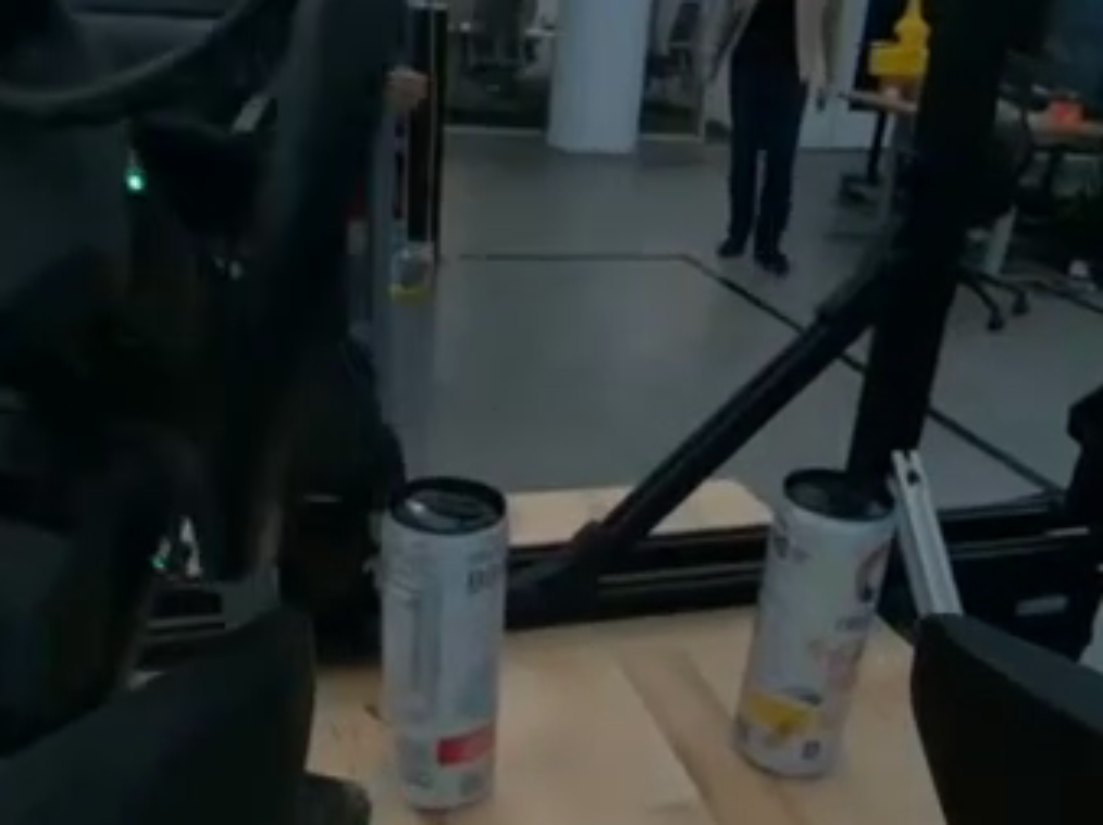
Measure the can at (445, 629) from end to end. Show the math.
Actual size ≈ 16.1 cm
Edges: (445, 480), (445, 807)
Apparent size = 807 - 480 = 327 px
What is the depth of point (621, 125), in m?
5.89
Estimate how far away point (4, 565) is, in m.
0.19
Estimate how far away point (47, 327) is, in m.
0.17
